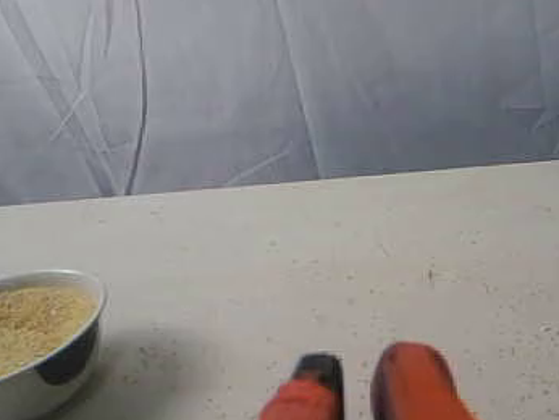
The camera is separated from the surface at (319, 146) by 87.5 cm.
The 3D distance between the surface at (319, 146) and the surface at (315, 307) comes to 34.9 cm.
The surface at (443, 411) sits 9.5 cm from the camera.
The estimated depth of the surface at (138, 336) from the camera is 57.1 cm.
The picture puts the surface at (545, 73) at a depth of 76.0 cm.
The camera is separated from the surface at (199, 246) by 68.6 cm.
